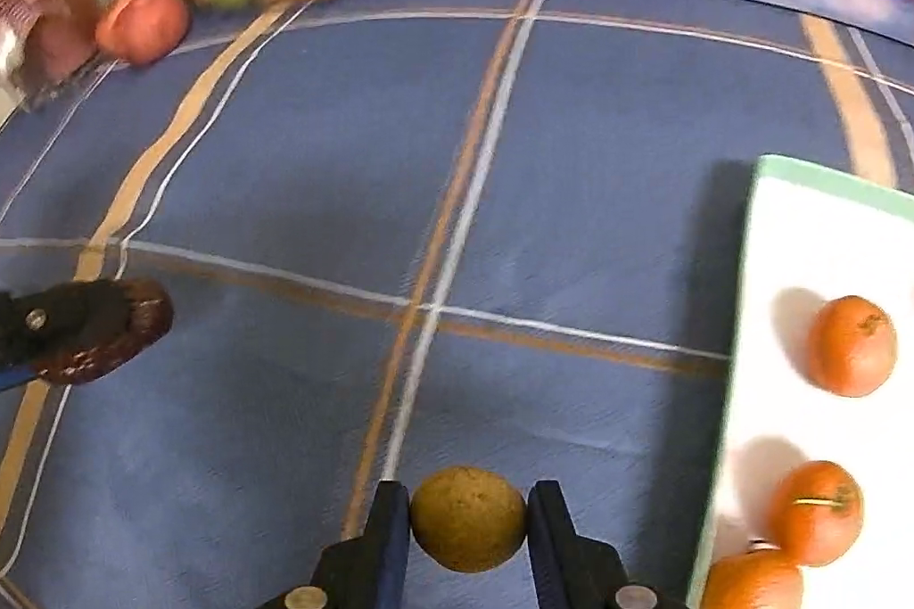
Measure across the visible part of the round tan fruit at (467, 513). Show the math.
Physical size ≈ 2.4 cm
Opposite edges: (467, 465), (467, 573)
Size in the image = 573 − 465 = 108 px
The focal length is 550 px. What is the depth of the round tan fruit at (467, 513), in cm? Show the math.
Distance from the camera = focal length × physical size / size in the image = 550 × 2.4 / 108 = 12.2 cm
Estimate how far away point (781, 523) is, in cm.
14.5
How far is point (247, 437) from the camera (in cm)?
21.4
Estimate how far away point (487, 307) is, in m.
0.221
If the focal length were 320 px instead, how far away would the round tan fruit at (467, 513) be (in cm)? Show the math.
Distance from the camera = focal length × physical size / size in the image = 320 × 2.4 / 108 = 7.1 cm
